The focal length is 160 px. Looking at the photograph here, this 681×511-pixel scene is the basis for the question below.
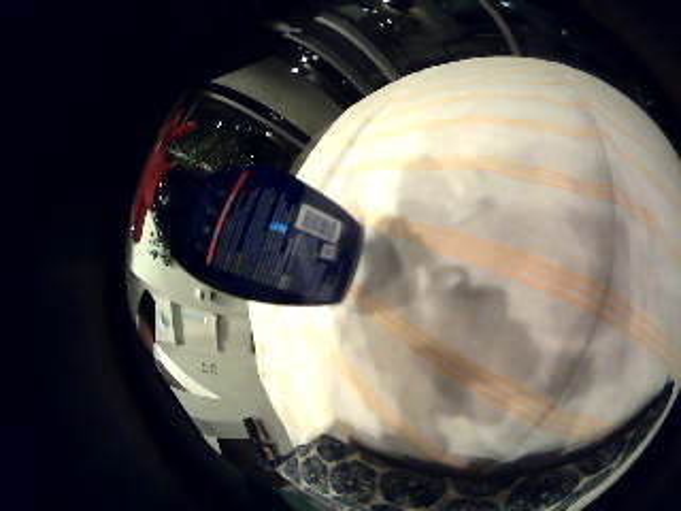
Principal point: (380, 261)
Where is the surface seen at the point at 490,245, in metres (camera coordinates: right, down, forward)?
(0.051, -0.007, 0.066)

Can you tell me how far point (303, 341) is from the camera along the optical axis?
5.29 inches

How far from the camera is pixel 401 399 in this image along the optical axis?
0.067m

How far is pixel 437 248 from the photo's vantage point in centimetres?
8.2

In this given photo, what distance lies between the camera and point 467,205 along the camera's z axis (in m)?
0.077

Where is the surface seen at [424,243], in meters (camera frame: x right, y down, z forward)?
(0.024, -0.010, 0.087)

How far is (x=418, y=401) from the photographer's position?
62 millimetres

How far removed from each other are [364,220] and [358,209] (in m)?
0.017

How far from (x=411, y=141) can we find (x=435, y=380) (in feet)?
0.562

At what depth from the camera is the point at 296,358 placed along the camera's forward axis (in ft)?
0.445

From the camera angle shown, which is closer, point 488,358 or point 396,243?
point 488,358

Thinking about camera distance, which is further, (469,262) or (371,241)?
(371,241)

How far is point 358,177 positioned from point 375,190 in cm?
4.1

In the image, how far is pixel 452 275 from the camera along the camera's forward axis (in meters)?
0.072

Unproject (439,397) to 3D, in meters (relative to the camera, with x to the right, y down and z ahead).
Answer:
(0.027, 0.063, 0.056)

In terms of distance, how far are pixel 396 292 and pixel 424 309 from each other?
0.019 meters

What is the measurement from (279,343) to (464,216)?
0.757 ft

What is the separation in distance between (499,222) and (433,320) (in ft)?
0.188

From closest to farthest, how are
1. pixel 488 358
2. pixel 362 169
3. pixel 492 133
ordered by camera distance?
pixel 488 358 → pixel 492 133 → pixel 362 169

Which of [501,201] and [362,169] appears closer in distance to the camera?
[501,201]

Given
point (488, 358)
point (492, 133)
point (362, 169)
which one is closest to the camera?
point (488, 358)

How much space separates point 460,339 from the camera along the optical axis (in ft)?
0.200

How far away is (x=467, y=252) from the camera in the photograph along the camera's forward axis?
2.84 inches
